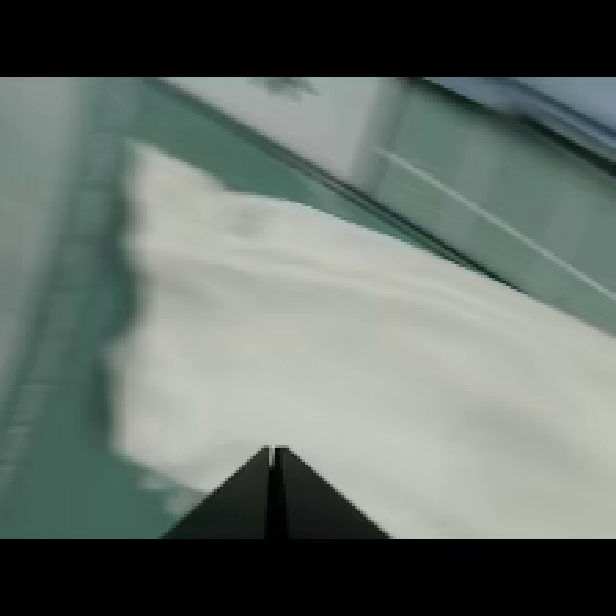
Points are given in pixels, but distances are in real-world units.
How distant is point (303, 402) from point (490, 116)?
0.210m

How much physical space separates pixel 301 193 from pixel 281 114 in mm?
52

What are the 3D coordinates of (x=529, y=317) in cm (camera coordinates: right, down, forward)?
(16.0, -1.5, 38.5)

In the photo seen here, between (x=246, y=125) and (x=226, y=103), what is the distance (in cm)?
1.9

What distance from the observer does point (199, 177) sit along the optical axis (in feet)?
1.330

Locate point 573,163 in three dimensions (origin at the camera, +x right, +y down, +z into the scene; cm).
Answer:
(18.4, -10.7, 38.0)

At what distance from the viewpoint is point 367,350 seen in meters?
0.400

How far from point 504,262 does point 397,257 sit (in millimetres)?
66

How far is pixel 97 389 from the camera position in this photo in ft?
1.383

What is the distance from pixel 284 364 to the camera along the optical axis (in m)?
0.407

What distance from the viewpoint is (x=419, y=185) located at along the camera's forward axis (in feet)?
1.289

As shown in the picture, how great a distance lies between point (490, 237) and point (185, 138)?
0.202 metres

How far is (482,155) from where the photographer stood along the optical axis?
386 millimetres

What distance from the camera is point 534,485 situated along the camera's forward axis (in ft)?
1.295

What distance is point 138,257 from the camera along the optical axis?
0.414 metres

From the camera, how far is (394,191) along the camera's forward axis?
0.395m

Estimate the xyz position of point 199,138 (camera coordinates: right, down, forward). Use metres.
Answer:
(-0.044, -0.130, 0.404)

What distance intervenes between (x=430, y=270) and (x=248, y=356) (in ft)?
0.414
